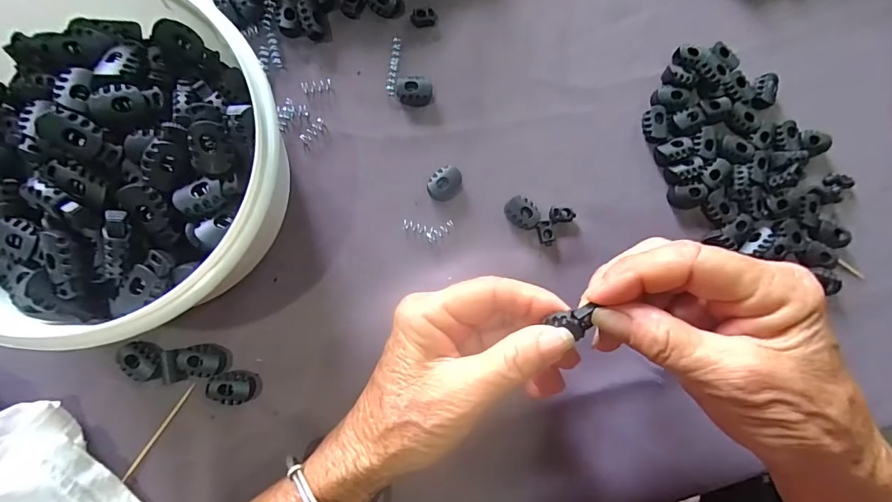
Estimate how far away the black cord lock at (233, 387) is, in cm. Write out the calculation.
Opposite edges: (205, 387), (260, 387)
Actual span ≈ 3.1 cm
Span in pixels = 260 - 205 = 55 px
Focal length ≈ 420 px
Distance from the camera = focal length * actual span / span in pixels = 420 * 3.1 / 55 = 23.7 cm
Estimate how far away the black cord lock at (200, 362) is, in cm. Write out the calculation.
Opposite edges: (175, 360), (231, 360)
Actual span ≈ 3.1 cm
Span in pixels = 231 - 175 = 56 px
Distance from the camera = focal length * actual span / span in pixels = 420 * 3.1 / 56 = 23.2 cm
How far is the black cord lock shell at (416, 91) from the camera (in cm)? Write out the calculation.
Opposite edges: (395, 91), (433, 91)
Actual span ≈ 2.3 cm
Span in pixels = 433 - 395 = 38 px
Distance from the camera = focal length * actual span / span in pixels = 420 * 2.3 / 38 = 25.4 cm
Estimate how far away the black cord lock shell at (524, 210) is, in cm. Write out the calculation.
Opposite edges: (509, 199), (536, 226)
Actual span ≈ 2.4 cm
Span in pixels = sqrt((536 - 509)^2 + (226 - 199)^2) = 38 px
Distance from the camera = focal length * actual span / span in pixels = 420 * 2.4 / 38 = 26.5 cm
